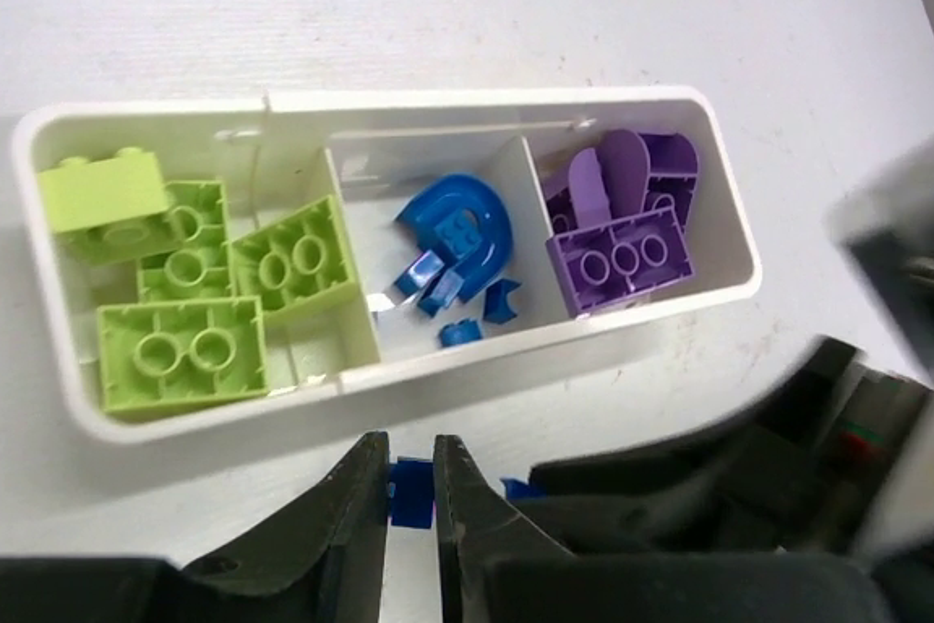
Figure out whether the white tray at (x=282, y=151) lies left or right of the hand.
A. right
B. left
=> B. left
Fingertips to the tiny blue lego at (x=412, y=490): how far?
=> 1.0 cm
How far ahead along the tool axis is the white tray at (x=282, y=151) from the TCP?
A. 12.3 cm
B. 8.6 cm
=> A. 12.3 cm
